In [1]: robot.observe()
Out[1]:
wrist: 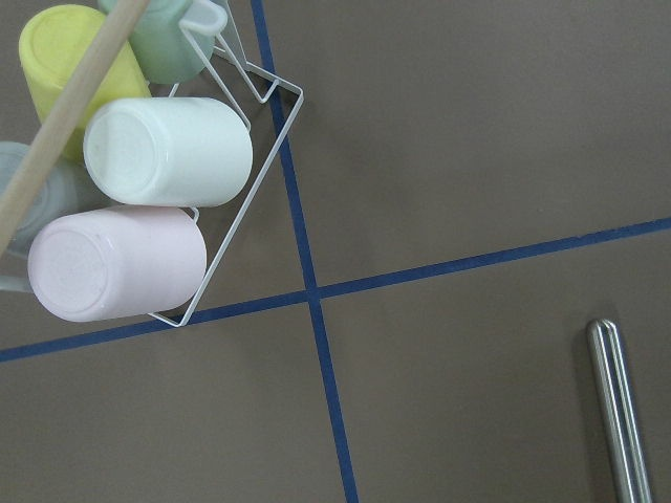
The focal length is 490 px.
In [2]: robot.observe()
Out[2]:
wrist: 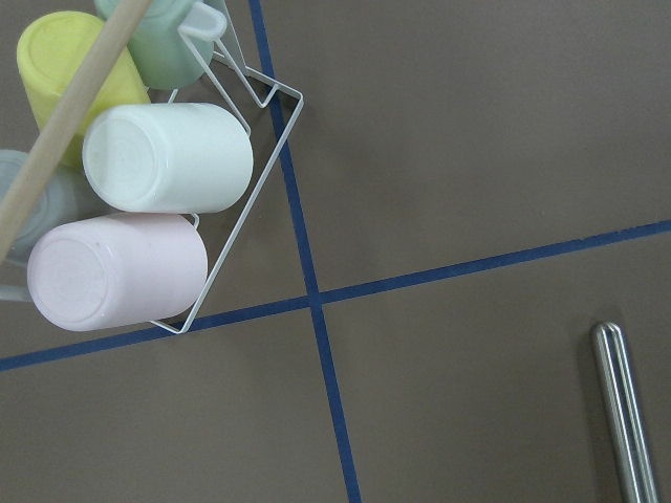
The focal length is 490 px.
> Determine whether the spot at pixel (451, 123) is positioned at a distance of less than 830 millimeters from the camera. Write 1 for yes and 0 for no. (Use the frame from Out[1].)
1
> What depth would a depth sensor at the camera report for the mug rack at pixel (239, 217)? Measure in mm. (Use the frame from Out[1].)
about 414 millimeters
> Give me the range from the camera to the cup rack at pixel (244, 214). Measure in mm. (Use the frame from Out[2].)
about 413 millimeters
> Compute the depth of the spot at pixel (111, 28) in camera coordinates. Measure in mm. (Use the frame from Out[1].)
about 258 millimeters
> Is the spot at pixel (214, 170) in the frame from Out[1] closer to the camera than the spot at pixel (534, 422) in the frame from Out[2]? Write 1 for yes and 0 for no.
1
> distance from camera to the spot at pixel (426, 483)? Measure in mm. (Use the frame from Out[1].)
about 397 millimeters
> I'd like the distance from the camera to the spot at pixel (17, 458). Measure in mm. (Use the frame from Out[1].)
about 398 millimeters
